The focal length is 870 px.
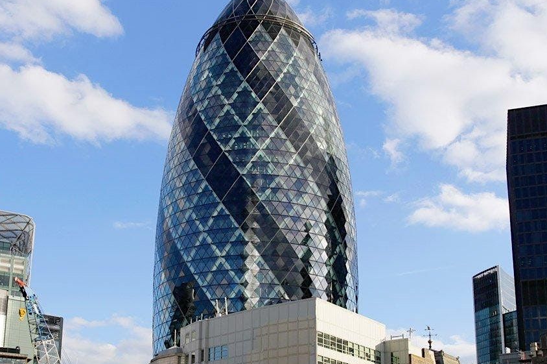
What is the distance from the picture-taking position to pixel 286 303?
3123 inches

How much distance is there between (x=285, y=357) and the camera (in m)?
77.2

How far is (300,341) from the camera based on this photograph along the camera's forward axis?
3019 inches

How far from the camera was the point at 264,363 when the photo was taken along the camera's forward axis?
7861 cm

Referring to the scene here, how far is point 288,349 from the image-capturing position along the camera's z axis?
253 feet

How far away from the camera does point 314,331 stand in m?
76.1

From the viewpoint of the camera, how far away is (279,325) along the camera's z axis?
78.6 m

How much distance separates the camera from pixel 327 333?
256ft
